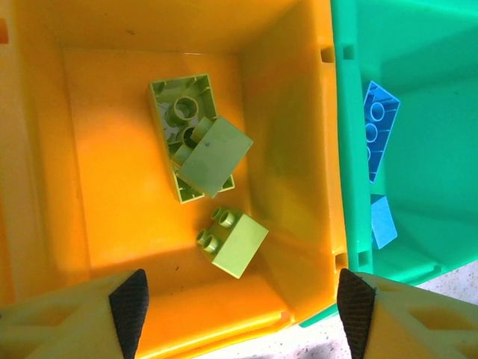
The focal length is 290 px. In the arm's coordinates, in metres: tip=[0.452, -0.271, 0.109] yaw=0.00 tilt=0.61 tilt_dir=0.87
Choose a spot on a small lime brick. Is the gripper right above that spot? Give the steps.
Small lime brick: pixel (233, 238)
Where the gripper would land: (183, 233)
Error right in the picture ≈ 0.020 m
Error up in the picture ≈ 0.002 m
Picture right, in the arm's axes = (cos(yaw), sin(yaw)) = (cos(0.00), sin(0.00)) = (1.000, 0.000)
Picture up, in the arm's axes = (-sin(yaw), cos(yaw)) = (0.000, 1.000)
Move = error right × picture right + error up × picture up = 0.020 × (1.000, 0.000) + 0.002 × (0.000, 1.000) = (0.020, 0.002) m
Target = tip + move = (0.452, -0.271) + (0.020, 0.002) = (0.472, -0.269) m
Length of the move = √(0.020² + 0.002²) = 0.02010 m
Lined up (within 0.02 m)? 0.02010 ≥ 0.02, so no
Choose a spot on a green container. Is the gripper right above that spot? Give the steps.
Green container: pixel (441, 90)
Where the gripper would land: (183, 233)
Error right in the picture ≈ 0.154 m
Error up in the picture ≈ 0.089 m
Picture right, in the arm's axes = (cos(yaw), sin(yaw)) = (cos(0.00), sin(0.00)) = (1.000, 0.000)
Picture up, in the arm's axes = (-sin(yaw), cos(yaw)) = (0.000, 1.000)
Move = error right × picture right + error up × picture up = 0.154 × (1.000, 0.000) + 0.089 × (0.000, 1.000) = (0.154, 0.089) m
Target = tip + move = (0.452, -0.271) + (0.154, 0.089) = (0.606, -0.182) m
Length of the move = √(0.154² + 0.089²) = 0.178 m
Lined up (within 0.02 m)? 0.178 ≥ 0.02, so no
